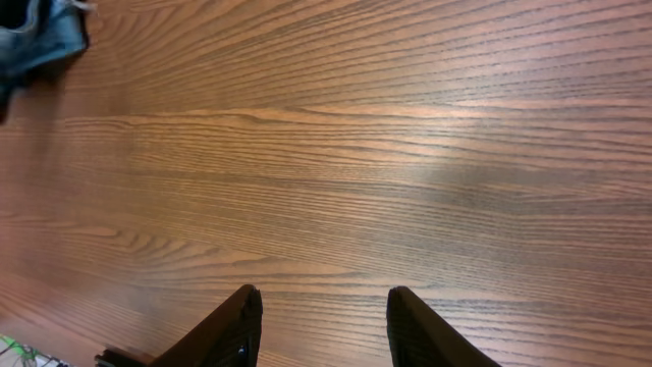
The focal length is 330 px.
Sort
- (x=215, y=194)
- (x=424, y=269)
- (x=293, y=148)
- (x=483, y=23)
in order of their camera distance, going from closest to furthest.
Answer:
1. (x=483, y=23)
2. (x=424, y=269)
3. (x=293, y=148)
4. (x=215, y=194)

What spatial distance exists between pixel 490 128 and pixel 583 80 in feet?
0.225

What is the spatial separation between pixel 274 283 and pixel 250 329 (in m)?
0.302

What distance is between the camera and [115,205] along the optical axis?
1.534 ft

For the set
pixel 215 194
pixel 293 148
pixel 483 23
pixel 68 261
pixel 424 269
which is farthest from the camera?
pixel 68 261

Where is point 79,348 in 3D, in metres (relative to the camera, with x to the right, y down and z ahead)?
(-0.414, 0.283, 0.558)

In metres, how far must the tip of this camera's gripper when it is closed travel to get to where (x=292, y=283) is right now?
0.284

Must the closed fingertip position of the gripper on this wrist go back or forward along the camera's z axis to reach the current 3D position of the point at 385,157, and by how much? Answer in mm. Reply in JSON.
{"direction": "forward", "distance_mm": 210}

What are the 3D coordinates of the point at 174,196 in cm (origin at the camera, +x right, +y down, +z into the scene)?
(-18.8, 1.8, 41.8)

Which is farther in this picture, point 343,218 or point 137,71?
point 137,71

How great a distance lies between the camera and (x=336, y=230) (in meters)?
0.335

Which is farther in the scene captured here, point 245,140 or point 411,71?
point 245,140

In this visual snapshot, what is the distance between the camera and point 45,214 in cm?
54.4

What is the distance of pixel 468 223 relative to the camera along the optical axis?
284mm

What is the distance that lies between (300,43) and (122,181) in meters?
0.317

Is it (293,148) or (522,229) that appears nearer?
(522,229)

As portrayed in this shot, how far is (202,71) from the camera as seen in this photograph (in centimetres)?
37.5

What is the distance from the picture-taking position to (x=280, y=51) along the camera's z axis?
0.332 meters

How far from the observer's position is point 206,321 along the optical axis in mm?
70

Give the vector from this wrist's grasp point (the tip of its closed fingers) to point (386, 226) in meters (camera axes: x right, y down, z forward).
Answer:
(0.060, 0.008, 0.219)

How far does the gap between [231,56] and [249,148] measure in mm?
100

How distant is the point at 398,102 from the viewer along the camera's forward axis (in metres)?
0.293

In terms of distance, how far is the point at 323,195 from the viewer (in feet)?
1.101

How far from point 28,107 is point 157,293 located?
0.368 metres

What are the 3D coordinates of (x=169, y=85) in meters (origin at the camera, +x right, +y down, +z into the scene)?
(-0.185, -0.117, 0.397)

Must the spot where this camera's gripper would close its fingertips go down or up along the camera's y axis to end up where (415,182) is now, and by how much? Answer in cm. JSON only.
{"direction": "up", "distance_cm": 3.4}

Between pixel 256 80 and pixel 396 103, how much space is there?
15.1cm
